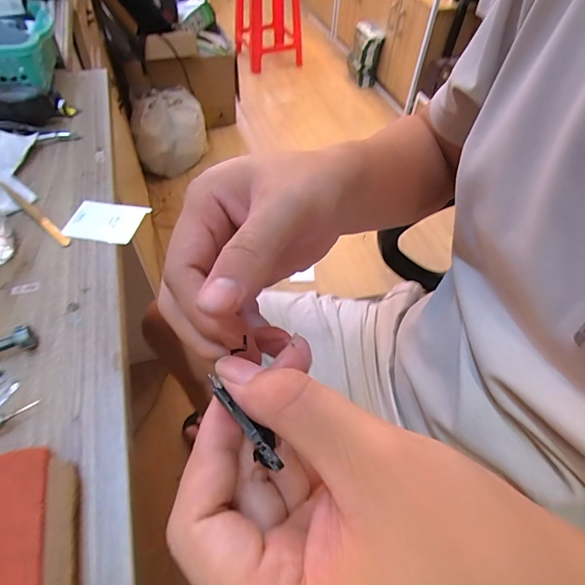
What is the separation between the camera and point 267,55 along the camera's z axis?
212.4cm

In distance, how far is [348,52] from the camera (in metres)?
2.225

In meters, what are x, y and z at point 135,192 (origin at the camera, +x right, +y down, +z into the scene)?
(-0.627, -0.400, 1.531)

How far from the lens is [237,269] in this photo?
16.0cm

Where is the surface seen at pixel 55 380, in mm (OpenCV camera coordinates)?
(-166, 62, 268)

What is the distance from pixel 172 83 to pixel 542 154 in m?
1.693

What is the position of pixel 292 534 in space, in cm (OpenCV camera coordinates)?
(0.0, 7.9, 12.6)

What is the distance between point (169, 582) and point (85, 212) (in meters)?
0.797

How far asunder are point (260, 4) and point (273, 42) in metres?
0.230

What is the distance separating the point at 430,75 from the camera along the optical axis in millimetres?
1706

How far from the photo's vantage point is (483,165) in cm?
25.8

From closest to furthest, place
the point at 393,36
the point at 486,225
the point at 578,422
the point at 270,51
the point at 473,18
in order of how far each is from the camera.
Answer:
the point at 578,422
the point at 486,225
the point at 473,18
the point at 393,36
the point at 270,51

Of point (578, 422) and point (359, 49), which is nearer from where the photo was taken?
point (578, 422)

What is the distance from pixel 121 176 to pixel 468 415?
61.00 inches

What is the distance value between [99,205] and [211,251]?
246 mm

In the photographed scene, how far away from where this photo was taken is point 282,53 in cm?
216.5

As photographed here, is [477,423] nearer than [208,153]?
Yes

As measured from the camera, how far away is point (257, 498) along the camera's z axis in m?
0.139

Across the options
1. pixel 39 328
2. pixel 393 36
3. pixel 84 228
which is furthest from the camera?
pixel 393 36

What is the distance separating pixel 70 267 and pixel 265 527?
28.9 cm

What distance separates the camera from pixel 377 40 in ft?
6.308

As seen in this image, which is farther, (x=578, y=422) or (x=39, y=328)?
(x=39, y=328)

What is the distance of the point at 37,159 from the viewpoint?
42.1cm
